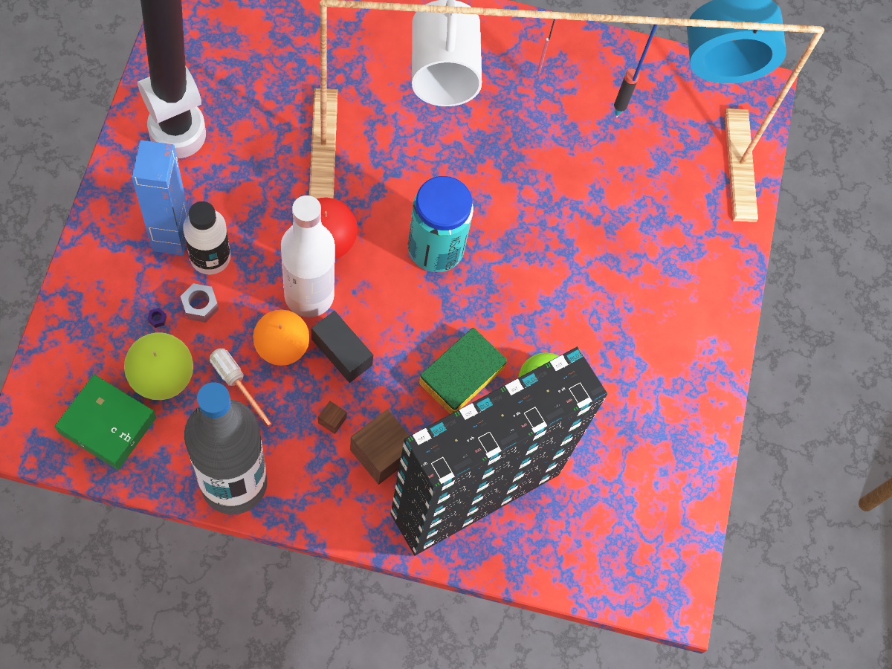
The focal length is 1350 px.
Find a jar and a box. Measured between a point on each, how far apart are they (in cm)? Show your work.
Jar: at (440, 224), depth ≈ 153.3 cm
Box: at (105, 421), depth ≈ 152.0 cm
Offset in the image plane ≈ 43.9 cm
Depth offset = 153.3 - 152.0 = 1.3 cm
Straight-line distance = √(offset in the image plane² + depth offset²) = √(43.9² + 1.3²) = 43.9 cm
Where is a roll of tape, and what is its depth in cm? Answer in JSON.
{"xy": [737, 53], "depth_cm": 155.5}
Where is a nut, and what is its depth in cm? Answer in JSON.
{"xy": [154, 313], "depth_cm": 159.7}
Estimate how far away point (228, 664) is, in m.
2.298
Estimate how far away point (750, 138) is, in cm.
174.7
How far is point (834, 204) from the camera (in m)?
2.726
